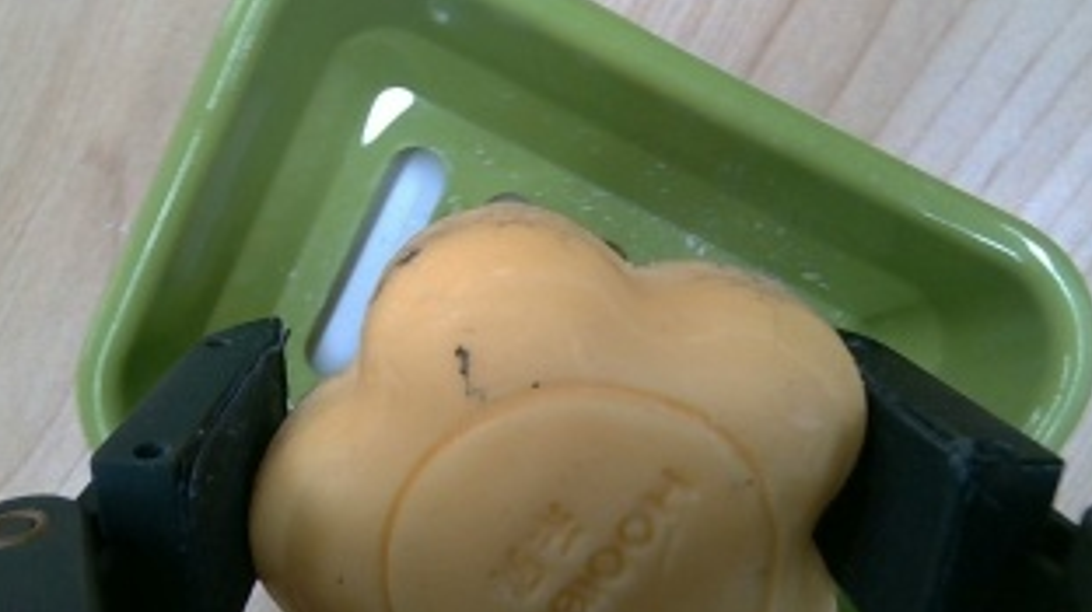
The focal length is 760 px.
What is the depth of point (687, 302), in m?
0.066
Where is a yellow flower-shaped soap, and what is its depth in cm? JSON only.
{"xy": [547, 487], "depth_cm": 6.0}
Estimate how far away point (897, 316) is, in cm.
12.1
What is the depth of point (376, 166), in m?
0.125
